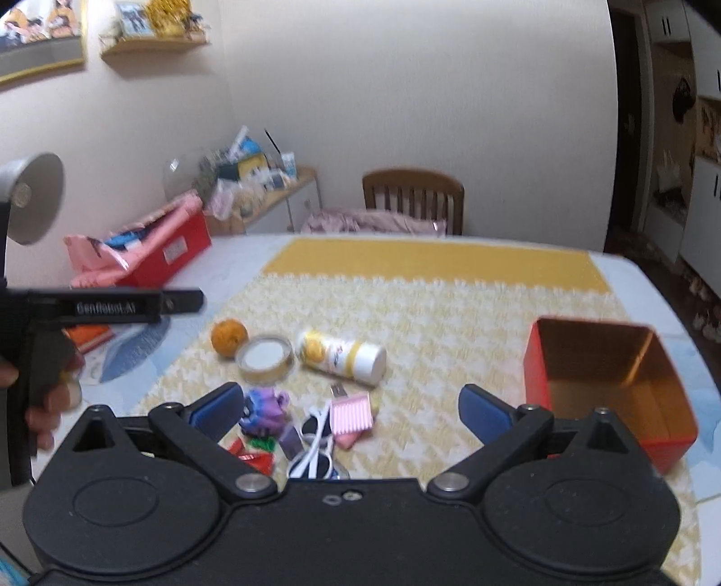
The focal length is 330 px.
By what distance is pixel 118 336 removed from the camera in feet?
1.81

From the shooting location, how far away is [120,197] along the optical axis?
2.543ft

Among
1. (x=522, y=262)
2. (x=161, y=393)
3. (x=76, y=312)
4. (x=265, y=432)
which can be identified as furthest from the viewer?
(x=522, y=262)

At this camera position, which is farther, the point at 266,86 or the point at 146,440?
the point at 266,86

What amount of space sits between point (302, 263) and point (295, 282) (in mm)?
74

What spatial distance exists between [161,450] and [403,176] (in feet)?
4.24

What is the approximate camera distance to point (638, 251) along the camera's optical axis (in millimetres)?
1935

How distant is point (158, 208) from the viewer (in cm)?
91.7

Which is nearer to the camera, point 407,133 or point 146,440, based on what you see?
point 146,440

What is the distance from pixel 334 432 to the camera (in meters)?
0.32

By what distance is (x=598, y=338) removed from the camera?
341mm

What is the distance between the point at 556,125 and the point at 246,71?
129.5 cm

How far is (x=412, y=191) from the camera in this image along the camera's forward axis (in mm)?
1251

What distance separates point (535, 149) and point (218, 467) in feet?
4.61

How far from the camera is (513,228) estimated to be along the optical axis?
127.1cm

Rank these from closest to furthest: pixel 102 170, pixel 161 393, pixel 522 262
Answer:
1. pixel 161 393
2. pixel 522 262
3. pixel 102 170

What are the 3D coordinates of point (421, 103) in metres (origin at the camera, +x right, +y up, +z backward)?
(0.263, 0.778, -1.093)

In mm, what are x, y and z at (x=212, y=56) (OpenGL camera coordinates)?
(-590, 1063, -1034)

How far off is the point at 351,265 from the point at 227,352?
0.30 m

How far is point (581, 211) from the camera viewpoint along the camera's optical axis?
3.712 ft

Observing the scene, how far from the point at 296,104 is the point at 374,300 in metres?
1.09

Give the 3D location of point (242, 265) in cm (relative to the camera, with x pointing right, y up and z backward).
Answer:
(-24.7, 9.6, -72.2)

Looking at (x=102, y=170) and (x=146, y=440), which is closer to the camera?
(x=146, y=440)
